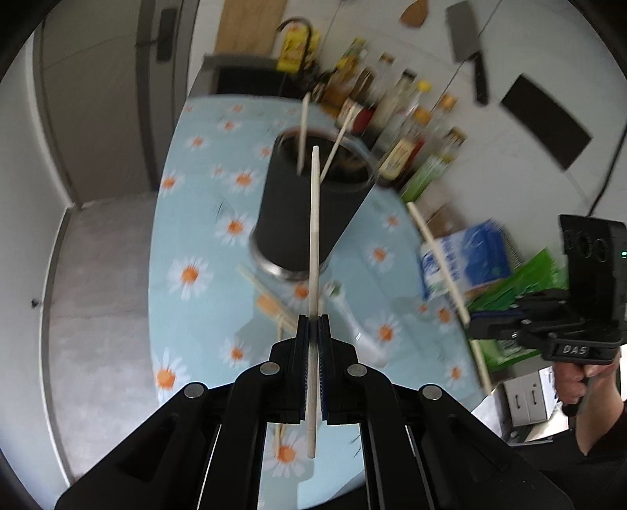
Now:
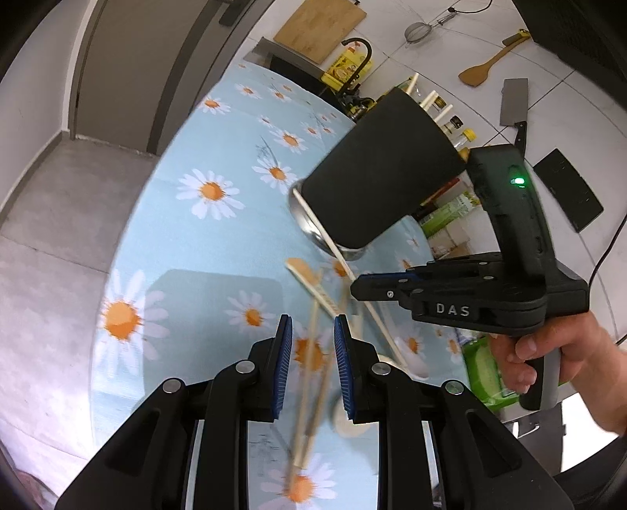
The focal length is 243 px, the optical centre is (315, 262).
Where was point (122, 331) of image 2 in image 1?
[168, 385]
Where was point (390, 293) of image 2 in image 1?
moved
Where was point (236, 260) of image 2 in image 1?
[218, 320]
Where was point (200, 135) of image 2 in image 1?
[168, 226]
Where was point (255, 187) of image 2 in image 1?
[219, 253]
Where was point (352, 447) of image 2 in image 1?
[323, 425]
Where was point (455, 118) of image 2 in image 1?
[406, 70]
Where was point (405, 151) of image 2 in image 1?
[295, 206]
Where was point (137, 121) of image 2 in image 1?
[132, 171]
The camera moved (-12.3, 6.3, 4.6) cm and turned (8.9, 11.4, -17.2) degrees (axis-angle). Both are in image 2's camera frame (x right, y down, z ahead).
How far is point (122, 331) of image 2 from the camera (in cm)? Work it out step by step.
In image 1: (168, 385)
Lens distortion: too large to triangulate
Depth ≈ 10.2 cm
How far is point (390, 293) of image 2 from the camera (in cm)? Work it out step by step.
In image 1: it moved, so can't triangulate
Depth ≈ 17.1 cm
